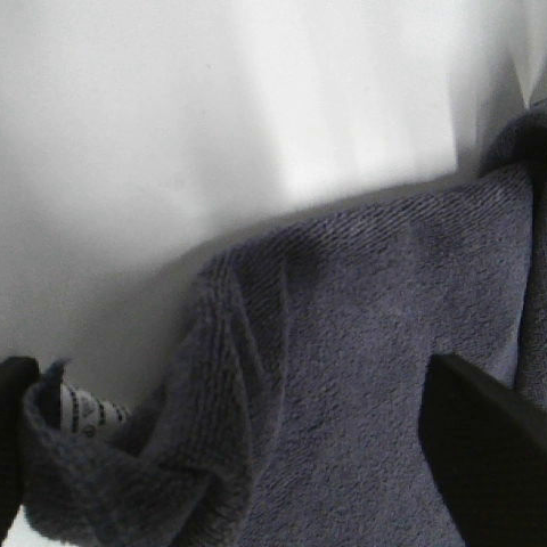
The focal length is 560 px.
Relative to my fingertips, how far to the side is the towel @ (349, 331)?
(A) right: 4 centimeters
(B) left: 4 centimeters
A

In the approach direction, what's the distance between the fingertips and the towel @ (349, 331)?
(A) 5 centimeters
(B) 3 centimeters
A

